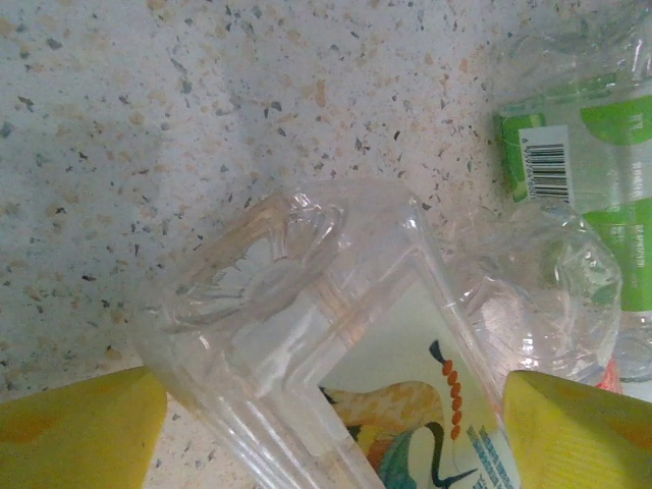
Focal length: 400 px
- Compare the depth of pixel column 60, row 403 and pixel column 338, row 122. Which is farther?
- Pixel column 338, row 122
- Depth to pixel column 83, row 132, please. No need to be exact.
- Approx. 9 centimeters
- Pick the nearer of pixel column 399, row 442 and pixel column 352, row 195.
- Pixel column 399, row 442
